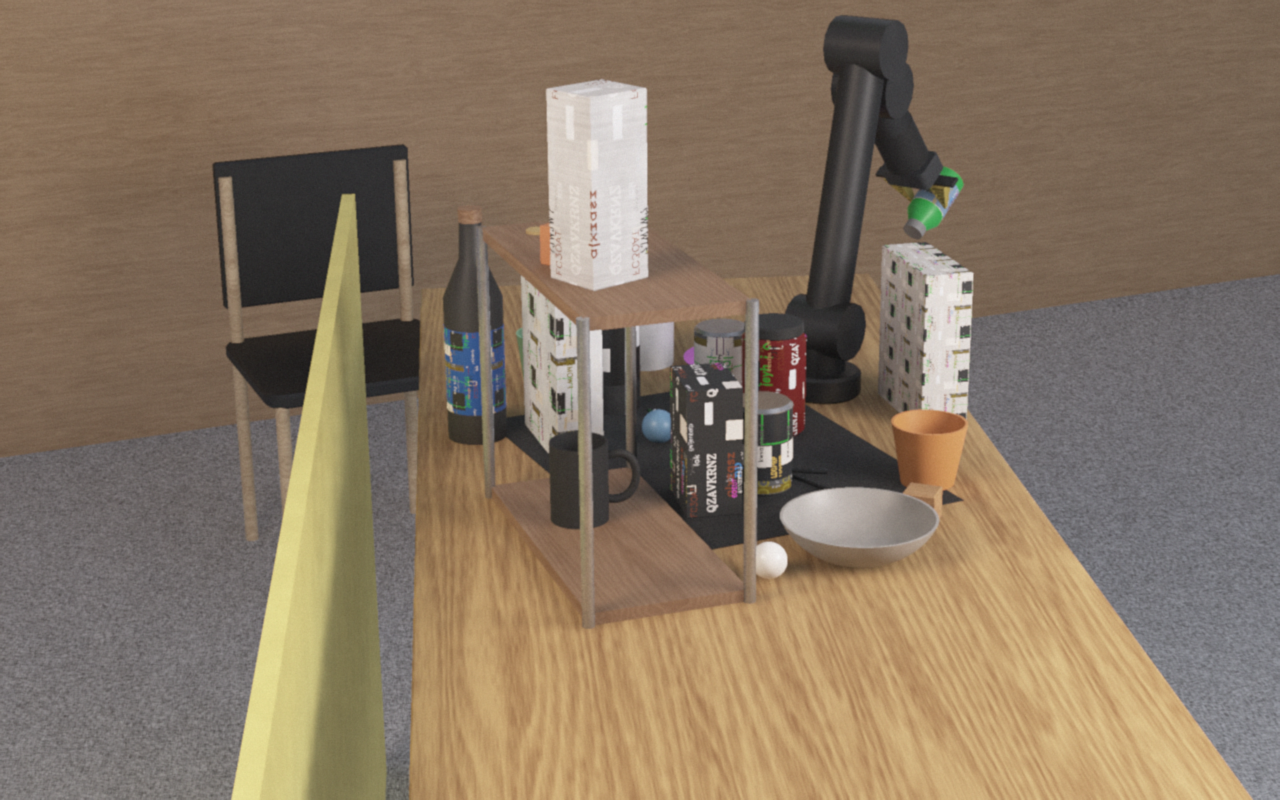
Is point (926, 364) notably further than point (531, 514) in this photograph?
Yes

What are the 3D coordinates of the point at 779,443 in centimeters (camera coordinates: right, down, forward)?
(16.5, 5.1, 245.7)

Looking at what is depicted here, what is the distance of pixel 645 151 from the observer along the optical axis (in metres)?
2.126

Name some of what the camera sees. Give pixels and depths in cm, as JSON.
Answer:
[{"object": "bowl", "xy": [859, 525], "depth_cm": 236.7}, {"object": "bottle", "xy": [929, 208], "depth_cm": 295.8}]

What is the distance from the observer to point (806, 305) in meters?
2.787

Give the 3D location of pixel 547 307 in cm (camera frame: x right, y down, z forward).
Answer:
(-11.3, -11.3, 254.5)

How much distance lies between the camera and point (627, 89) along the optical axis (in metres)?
2.099

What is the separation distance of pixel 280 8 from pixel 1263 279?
3.238 meters

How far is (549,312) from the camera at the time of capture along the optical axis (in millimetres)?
2539

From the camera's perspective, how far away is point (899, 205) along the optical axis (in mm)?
5942

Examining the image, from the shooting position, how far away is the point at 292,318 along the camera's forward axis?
531.4 cm

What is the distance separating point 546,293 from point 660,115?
347.4 cm

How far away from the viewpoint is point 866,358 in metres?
2.981

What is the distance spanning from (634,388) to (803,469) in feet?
0.770

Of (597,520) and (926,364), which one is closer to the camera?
(597,520)

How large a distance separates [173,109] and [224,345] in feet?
2.017

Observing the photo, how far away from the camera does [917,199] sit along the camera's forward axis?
2970mm

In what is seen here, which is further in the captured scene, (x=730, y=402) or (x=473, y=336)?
(x=473, y=336)
